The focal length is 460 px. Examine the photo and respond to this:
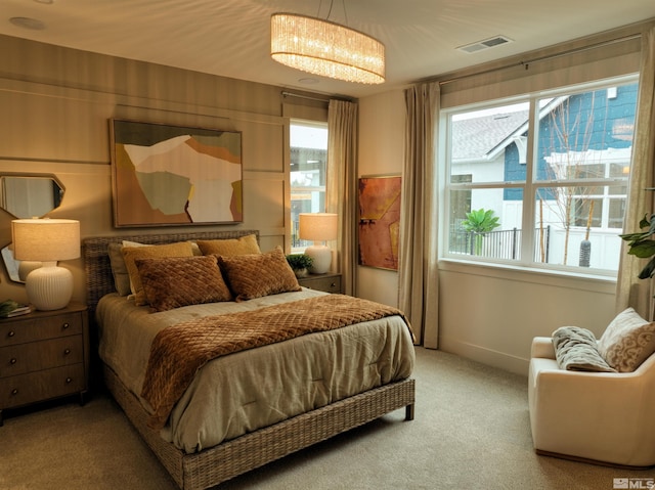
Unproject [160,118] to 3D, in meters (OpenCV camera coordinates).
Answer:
(-1.42, -1.08, 3.88)

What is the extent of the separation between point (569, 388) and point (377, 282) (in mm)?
2729

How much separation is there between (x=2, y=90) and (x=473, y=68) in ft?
12.0

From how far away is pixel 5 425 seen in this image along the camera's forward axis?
292 cm

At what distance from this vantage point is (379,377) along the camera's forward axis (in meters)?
2.87

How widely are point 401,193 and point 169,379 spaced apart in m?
3.03

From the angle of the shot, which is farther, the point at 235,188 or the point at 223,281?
the point at 235,188

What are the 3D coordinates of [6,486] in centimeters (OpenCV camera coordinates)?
(-162, 122, 230)

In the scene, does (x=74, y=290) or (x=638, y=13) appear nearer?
(x=638, y=13)

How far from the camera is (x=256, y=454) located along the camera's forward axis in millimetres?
2299

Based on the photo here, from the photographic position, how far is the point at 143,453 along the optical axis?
2607mm

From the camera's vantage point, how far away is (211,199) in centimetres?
419

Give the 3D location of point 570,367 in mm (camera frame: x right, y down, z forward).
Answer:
(1336, 675, 2510)

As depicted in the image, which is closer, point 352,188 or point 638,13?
point 638,13

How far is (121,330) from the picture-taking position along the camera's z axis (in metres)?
3.02

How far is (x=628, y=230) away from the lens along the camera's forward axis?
3053 mm

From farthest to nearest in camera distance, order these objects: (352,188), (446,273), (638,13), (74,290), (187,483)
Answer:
1. (352,188)
2. (446,273)
3. (74,290)
4. (638,13)
5. (187,483)

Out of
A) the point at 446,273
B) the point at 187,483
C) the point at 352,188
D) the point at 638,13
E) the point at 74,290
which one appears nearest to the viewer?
the point at 187,483

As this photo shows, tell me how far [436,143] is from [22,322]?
356 centimetres

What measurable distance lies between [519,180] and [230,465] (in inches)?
123

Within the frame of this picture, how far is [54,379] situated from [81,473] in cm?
91

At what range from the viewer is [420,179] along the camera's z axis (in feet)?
14.4

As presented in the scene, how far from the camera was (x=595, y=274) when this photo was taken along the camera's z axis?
135 inches
